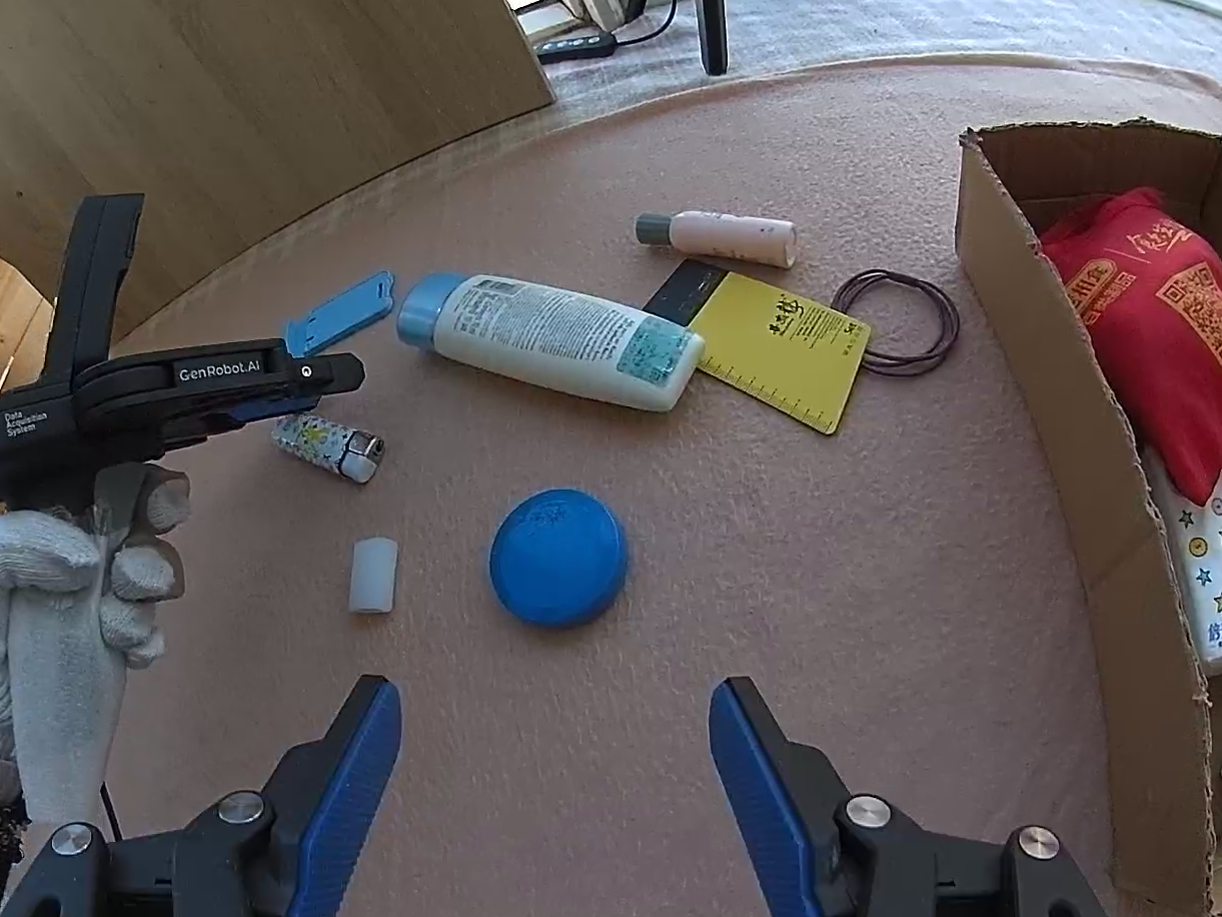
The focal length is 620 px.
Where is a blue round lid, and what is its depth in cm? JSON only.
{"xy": [558, 557], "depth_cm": 21.2}
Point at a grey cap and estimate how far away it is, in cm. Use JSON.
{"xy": [654, 230], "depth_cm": 25.1}
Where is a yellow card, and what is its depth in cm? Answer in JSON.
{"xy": [791, 352], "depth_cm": 21.6}
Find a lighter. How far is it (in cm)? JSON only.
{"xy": [328, 442], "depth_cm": 28.7}
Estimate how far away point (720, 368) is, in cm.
22.7
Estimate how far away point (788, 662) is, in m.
0.183
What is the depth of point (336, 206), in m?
0.410
